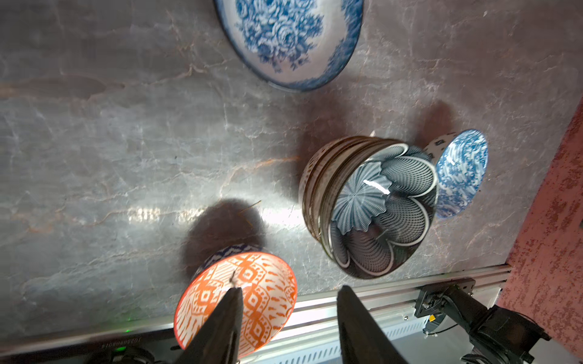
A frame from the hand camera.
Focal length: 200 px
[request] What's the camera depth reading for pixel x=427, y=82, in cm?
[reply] 28.8
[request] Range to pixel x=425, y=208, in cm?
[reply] 19.4
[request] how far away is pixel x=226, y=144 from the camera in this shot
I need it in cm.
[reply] 20.8
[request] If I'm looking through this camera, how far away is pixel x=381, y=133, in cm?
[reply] 28.0
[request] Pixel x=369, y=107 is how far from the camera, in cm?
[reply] 26.2
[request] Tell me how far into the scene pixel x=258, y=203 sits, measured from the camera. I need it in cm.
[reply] 23.9
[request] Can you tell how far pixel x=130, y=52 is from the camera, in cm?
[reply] 16.2
